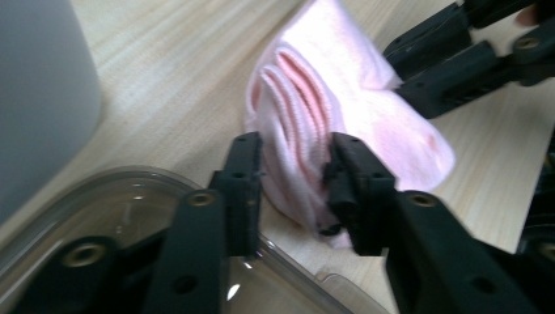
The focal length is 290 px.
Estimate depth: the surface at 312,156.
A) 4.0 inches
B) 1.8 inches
A) 4.0 inches

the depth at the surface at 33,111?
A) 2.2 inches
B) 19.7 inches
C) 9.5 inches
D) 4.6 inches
A) 2.2 inches

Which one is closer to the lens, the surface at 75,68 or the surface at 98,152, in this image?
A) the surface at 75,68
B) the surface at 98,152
A) the surface at 75,68

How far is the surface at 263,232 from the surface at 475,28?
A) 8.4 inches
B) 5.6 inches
B) 5.6 inches

